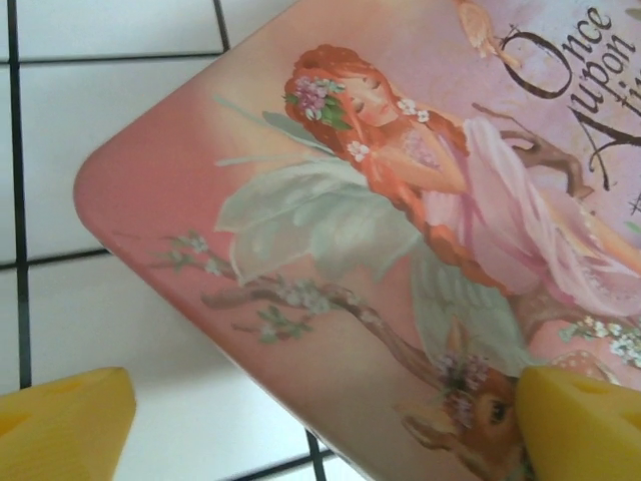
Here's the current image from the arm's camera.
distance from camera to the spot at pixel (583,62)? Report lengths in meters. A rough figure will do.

About 0.12 m

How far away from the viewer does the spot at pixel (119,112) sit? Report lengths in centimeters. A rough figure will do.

About 19 cm

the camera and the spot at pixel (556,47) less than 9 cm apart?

No

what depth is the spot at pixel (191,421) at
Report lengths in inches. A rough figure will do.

About 6 in

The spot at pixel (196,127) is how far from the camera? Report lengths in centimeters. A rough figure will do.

About 10 cm

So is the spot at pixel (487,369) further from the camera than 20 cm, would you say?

No

